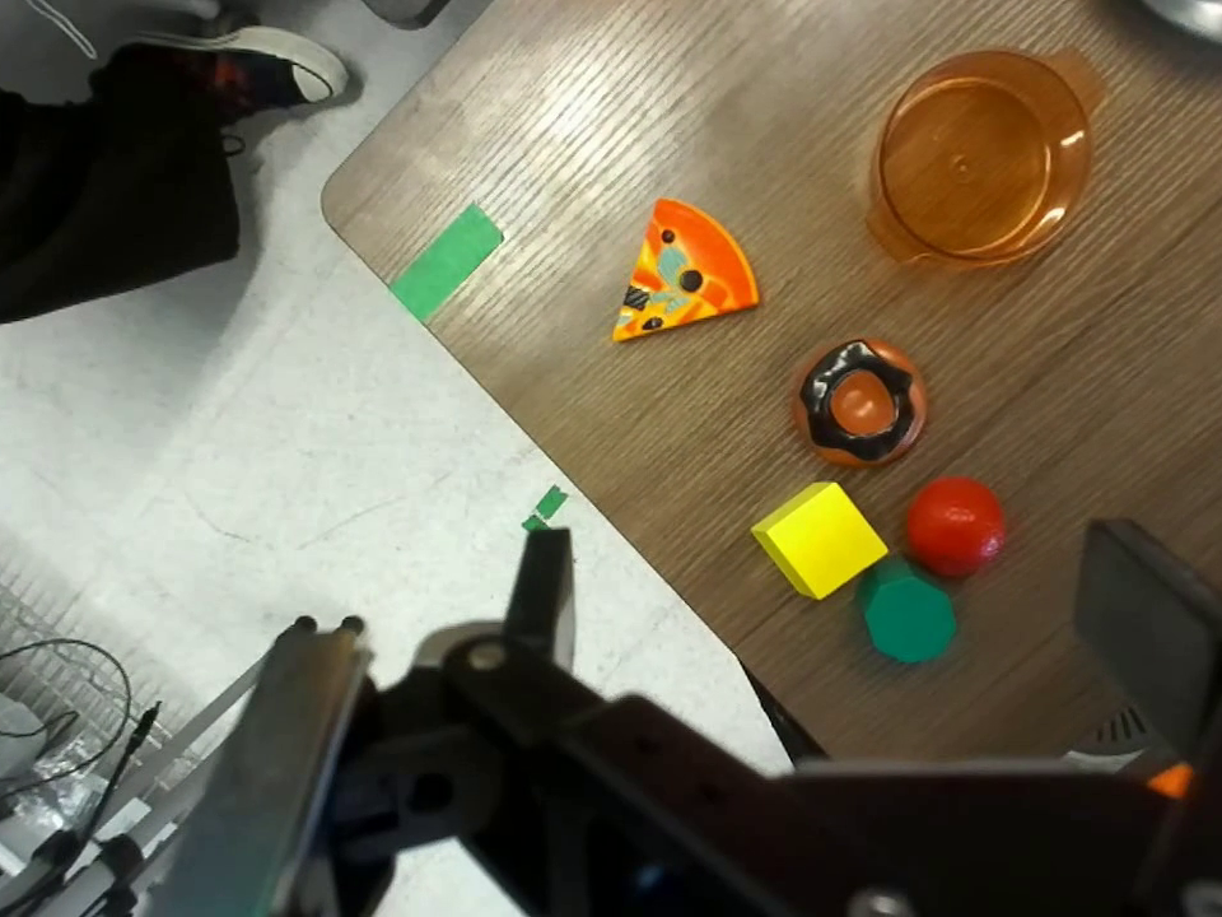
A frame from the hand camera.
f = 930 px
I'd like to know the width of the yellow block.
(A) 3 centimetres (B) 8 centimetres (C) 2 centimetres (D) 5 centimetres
(D)
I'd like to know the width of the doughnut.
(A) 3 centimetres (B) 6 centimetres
(B)
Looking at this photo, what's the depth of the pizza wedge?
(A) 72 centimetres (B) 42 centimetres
(B)
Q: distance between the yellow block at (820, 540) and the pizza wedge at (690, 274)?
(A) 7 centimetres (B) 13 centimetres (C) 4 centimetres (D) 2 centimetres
(B)
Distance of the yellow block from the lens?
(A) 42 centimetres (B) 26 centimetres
(A)
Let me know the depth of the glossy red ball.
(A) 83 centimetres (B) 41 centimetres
(B)
